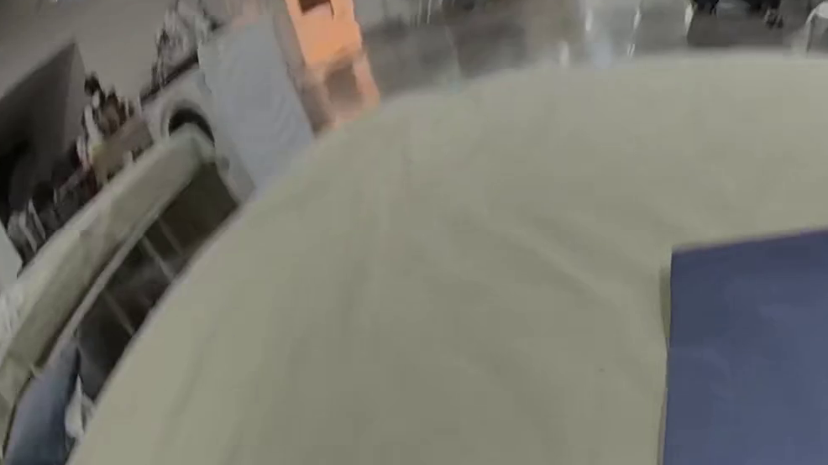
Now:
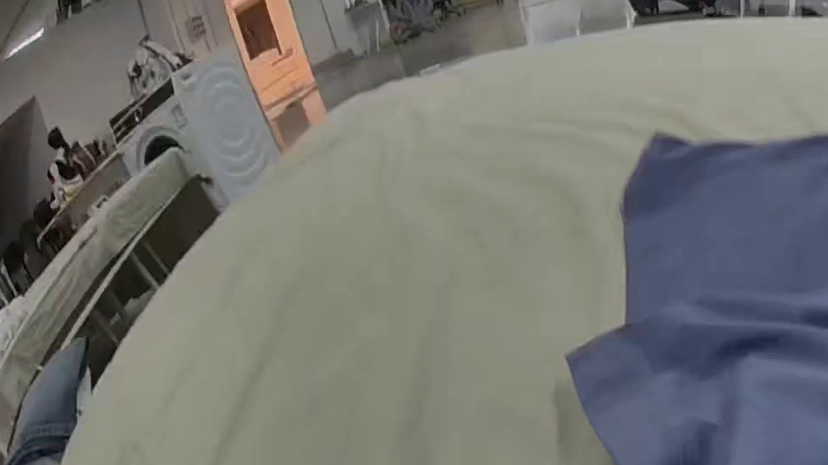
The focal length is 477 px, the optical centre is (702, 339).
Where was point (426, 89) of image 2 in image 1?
[429, 121]
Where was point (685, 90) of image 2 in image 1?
[727, 201]
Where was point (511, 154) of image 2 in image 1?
[482, 301]
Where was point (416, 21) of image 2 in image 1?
out of view
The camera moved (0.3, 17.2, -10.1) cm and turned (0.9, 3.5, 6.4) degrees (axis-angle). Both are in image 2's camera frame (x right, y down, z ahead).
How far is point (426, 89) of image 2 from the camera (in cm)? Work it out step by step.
Match in image 1: (429, 121)
Lens distortion: too large to triangulate
Estimated depth ~ 68.7 cm
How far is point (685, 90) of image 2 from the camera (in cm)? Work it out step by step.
Match in image 1: (727, 201)
Lens distortion: too large to triangulate
Estimated depth ~ 49.5 cm
